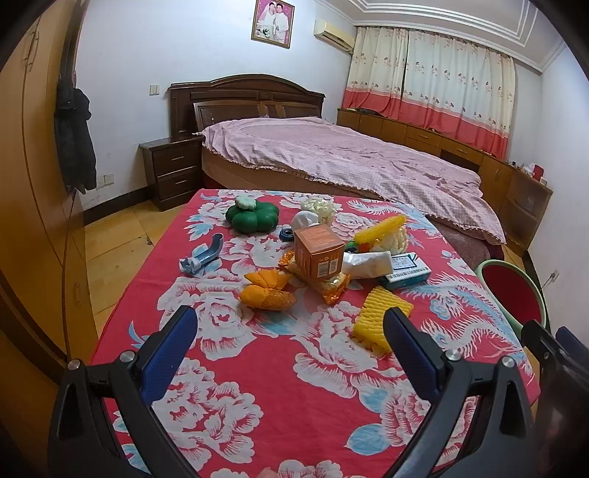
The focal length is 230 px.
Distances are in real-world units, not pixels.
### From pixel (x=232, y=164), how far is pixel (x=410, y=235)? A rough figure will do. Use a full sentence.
The Euclidean distance from pixel (x=232, y=164) to pixel (x=410, y=235) measures 1207 millimetres.

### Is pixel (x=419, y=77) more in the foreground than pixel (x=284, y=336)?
No

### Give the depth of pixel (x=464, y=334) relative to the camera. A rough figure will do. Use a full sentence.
The camera is separated from pixel (x=464, y=334) by 217 millimetres.

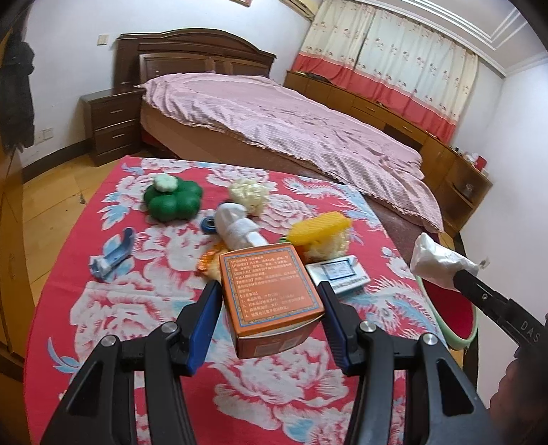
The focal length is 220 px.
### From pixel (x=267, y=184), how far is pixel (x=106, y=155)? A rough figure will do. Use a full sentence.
The Euclidean distance from pixel (x=267, y=184) to pixel (x=106, y=155) measures 1484 millimetres.

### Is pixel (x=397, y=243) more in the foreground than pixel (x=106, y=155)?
Yes

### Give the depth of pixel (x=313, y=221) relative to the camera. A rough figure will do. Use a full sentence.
The camera is separated from pixel (x=313, y=221) by 309 millimetres.

